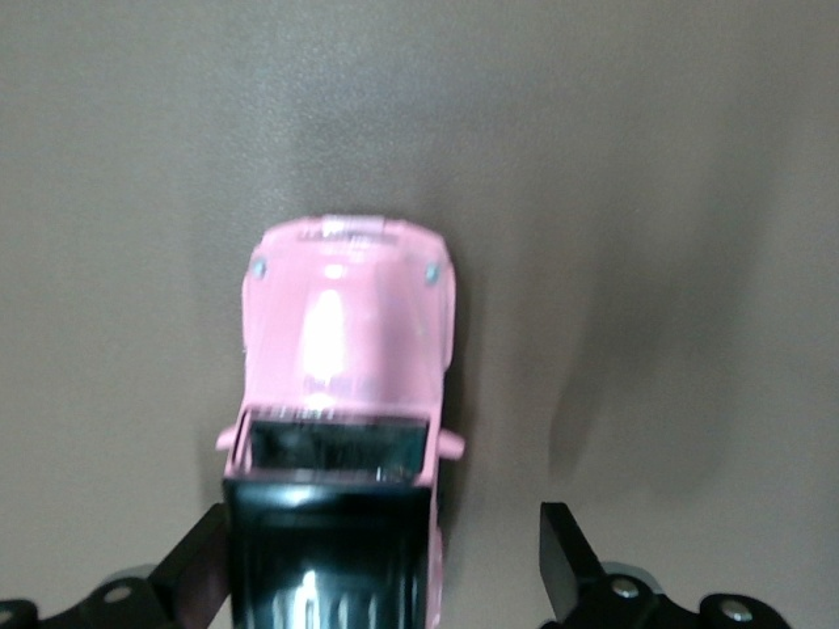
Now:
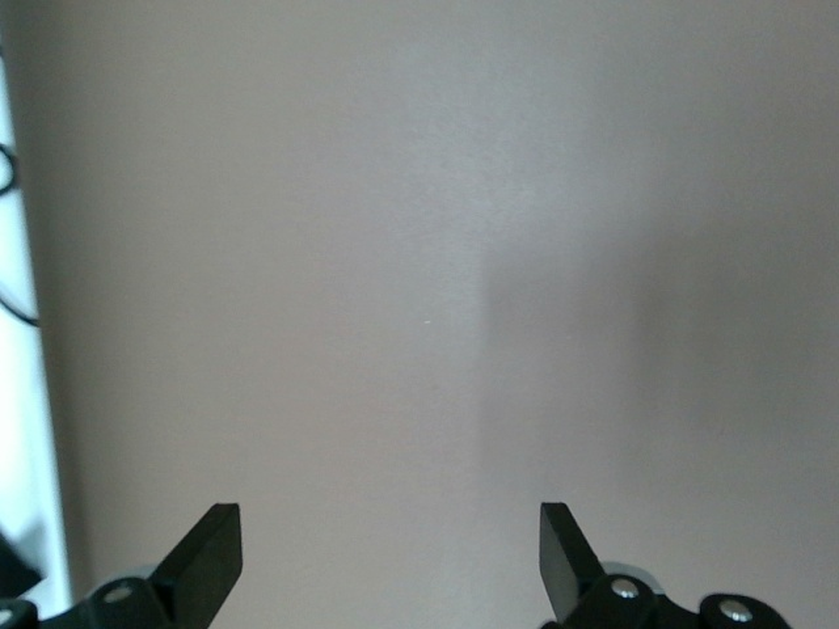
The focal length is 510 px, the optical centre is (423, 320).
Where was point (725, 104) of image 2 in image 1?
out of view
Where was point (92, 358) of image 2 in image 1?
out of view
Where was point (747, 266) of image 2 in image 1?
[595, 194]
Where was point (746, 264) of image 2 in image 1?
[593, 188]
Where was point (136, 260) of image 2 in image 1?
out of view
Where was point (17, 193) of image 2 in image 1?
out of view
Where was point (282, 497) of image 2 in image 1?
out of view
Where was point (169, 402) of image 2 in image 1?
out of view
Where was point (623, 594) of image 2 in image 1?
on the gripper
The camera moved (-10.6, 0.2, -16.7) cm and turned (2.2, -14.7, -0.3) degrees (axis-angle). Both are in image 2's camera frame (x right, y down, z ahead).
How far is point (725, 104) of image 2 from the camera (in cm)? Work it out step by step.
In image 1: out of view, so can't triangulate
Depth ≈ 27.7 cm
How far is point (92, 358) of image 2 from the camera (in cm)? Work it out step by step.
In image 1: out of view, so can't triangulate
Depth ≈ 43.2 cm
